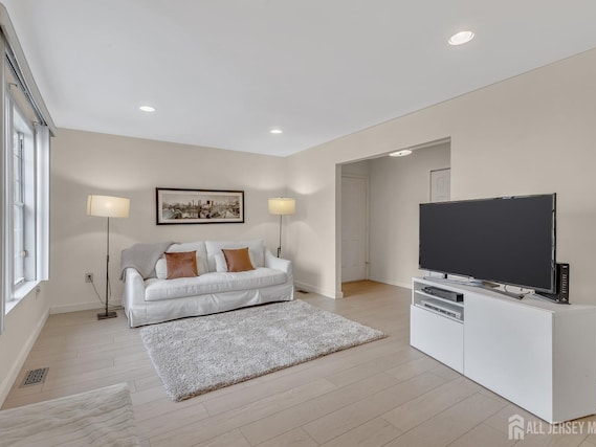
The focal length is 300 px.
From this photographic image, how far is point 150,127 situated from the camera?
3.83 meters

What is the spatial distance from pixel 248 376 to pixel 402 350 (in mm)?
1452

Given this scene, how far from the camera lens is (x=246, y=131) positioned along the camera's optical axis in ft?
13.4

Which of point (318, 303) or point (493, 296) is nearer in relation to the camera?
point (493, 296)

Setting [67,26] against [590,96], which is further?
[590,96]

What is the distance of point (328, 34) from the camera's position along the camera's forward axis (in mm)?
1995

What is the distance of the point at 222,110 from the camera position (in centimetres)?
329

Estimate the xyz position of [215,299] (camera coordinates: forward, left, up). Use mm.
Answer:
(3812, 1067, -978)

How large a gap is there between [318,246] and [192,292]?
2.18m

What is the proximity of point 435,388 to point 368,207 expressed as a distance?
13.9 feet

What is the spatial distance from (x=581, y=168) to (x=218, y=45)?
9.22 ft

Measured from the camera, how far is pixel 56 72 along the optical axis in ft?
7.79

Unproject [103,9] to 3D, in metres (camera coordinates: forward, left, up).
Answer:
(1.69, 1.13, 1.24)

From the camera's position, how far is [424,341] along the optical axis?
9.18 feet

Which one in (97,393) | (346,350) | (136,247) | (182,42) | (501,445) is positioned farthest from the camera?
(136,247)

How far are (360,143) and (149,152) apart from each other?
122 inches

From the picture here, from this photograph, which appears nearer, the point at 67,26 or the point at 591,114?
the point at 67,26

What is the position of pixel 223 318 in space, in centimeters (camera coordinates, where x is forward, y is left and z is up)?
(360, 91, -115)

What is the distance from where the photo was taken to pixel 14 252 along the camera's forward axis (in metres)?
2.62

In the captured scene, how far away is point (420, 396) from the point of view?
214 cm

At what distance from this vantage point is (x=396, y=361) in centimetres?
263

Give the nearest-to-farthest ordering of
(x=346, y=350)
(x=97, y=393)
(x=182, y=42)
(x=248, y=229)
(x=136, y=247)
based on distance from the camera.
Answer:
(x=97, y=393), (x=182, y=42), (x=346, y=350), (x=136, y=247), (x=248, y=229)

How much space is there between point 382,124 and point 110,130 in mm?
3585
